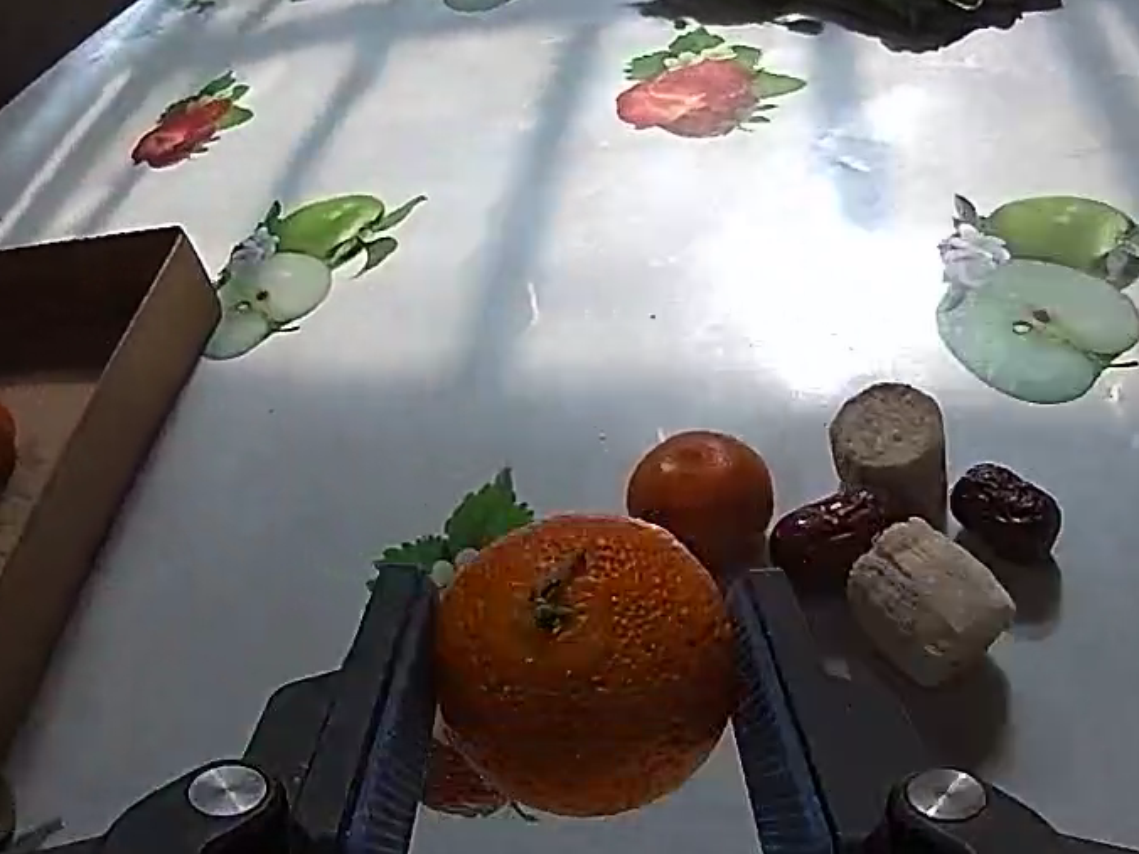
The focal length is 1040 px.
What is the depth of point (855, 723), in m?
0.09
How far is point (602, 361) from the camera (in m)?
0.29
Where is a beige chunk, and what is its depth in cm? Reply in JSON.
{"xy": [892, 427], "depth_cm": 22.5}
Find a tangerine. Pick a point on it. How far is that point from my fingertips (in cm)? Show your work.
Where the fingertips would meet: at (580, 608), depth ≈ 12.9 cm
Tangerine: at (705, 487), depth ≈ 22.1 cm
Forward = object depth - fingertip depth = 22.1 - 12.9 = 9.2 cm
Right of the fingertips ≈ 2.8 cm
Down from the fingertips ≈ -0.1 cm
Straight-line distance = √(forward² + right² + down²) = √(9.2² + 2.8² + (-0.1)²) = 9.6 cm
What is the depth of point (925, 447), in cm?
21.7
